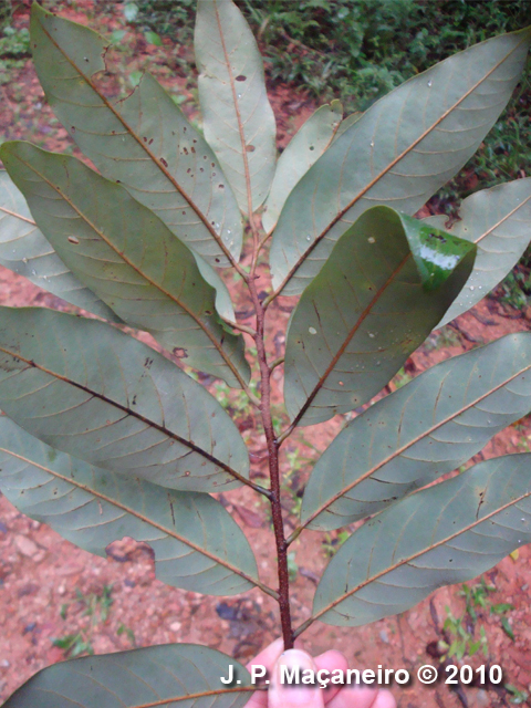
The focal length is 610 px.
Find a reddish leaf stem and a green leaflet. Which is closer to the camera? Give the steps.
Reddish leaf stem: at (271, 460), depth ≈ 22.3 cm
Green leaflet: at (368, 311), depth ≈ 18.2 cm
Compare the depths: 18.2 < 22.3
Closer to the camera: green leaflet
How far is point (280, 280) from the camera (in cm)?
23.2
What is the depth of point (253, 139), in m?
0.236
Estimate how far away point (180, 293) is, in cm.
20.0
